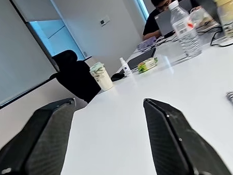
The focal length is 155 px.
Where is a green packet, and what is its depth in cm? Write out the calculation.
Pixel: (146, 65)
Edges: (137, 69), (157, 60)
Apparent span = √((157 - 137)² + (69 - 60)²) = 22 px
Real span ≈ 11.5 cm
Depth = focal length · real span / apparent span = 155 · 11.5 / 22 = 81.0 cm
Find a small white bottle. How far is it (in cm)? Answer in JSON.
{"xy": [126, 67], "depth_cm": 92.2}
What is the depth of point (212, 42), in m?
0.679
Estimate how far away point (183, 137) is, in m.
0.060
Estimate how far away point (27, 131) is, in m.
0.062
